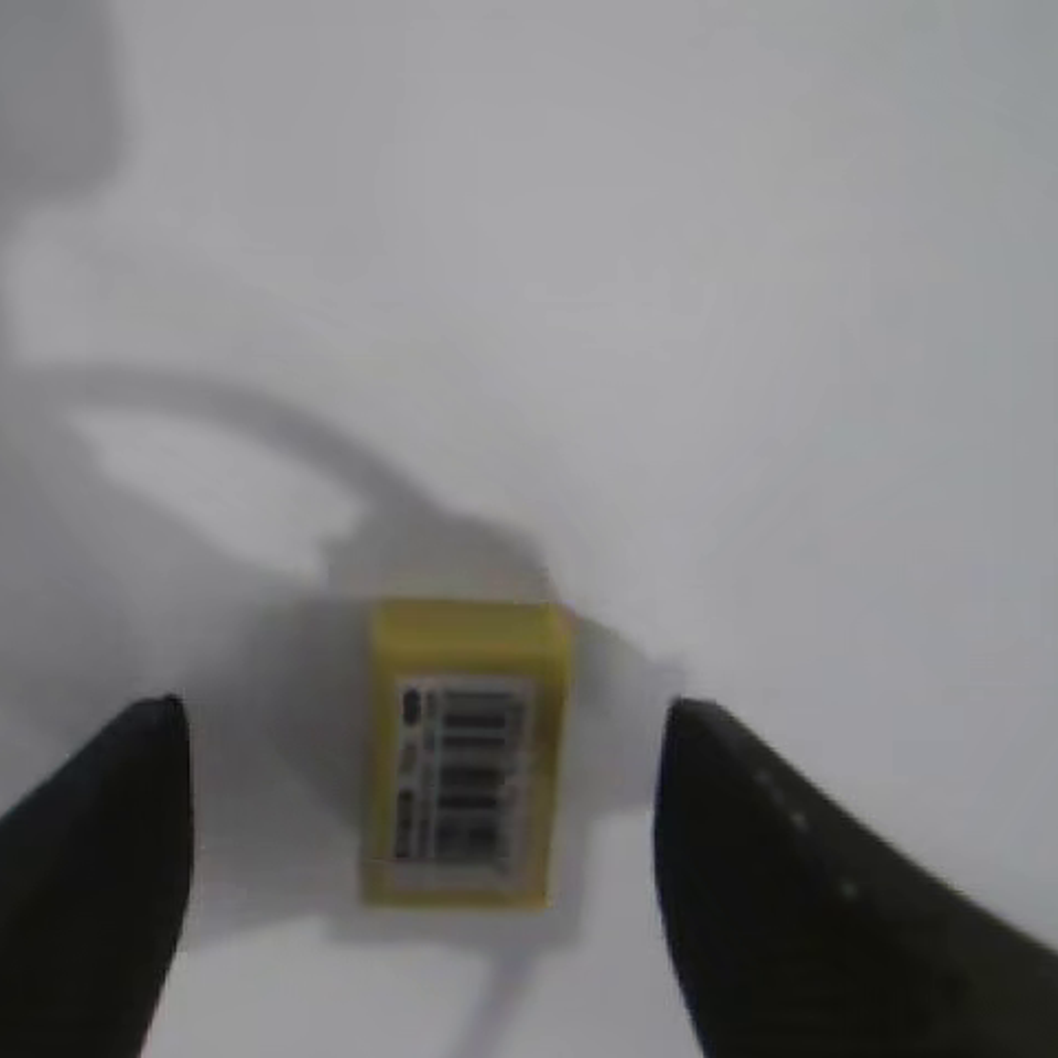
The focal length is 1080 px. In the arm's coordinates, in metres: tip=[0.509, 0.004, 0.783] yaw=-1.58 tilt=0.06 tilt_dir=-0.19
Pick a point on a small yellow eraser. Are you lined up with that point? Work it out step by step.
Small yellow eraser: at (463, 757)
Spot straight below the gripper: (423, 807)
Error right in the picture ~ 0.004 m
Error up in the picture ~ 0.006 m
Picture right, in the arm's axes = (cos(yaw), sin(yaw)) = (cos(-1.58), sin(-1.58)) = (-0.009, -1.000)
Picture up, in the arm's axes = (-sin(yaw), cos(yaw)) = (1.000, -0.009)
Move = error right * picture right + error up * picture up = 0.004 * (-0.009, -1.000) + 0.006 * (1.000, -0.009) = (0.006, -0.004) m
New position = tip + move = (0.509, 0.004) + (0.006, -0.004) = (0.515, 0.000) m
Distance to move = sqrt(0.006**2 + (-0.004)**2) = 0.007 m
Lined up (within 0.02 m)? 0.007 < 0.02, so yes
